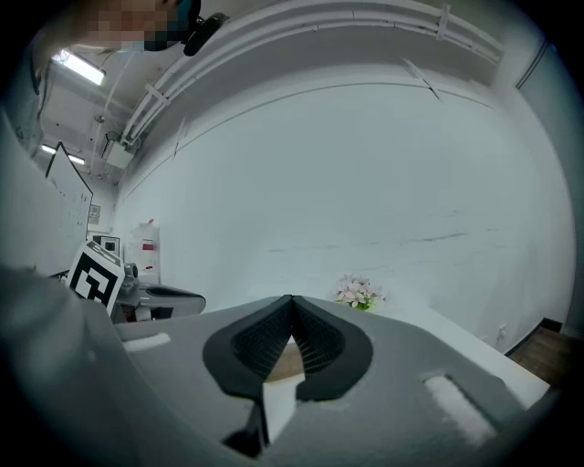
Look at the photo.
**Question:** Work out how far pixel (192,222) is from the camera's viewpoint. I need it in mm.
**Answer:** 865 mm

**Question:** Work out how far pixel (231,118) is from the camera's viewpoint. I need it in mm.
**Answer:** 886 mm

**Question:** Work out how far pixel (408,171) is from the camera's viewpoint. I need it in mm.
**Answer:** 502 mm

**Question:** Work out how far pixel (251,264) is from the camera's viewpoint. I need it in mm.
**Answer:** 691 mm

**Question:** Work out how far pixel (319,252) is from the camera's viewpoint. I need it in mm.
**Answer:** 594 mm

**Question:** Work out how far pixel (194,239) is from the camera's viewpoint. I need it in mm.
**Answer:** 843 mm

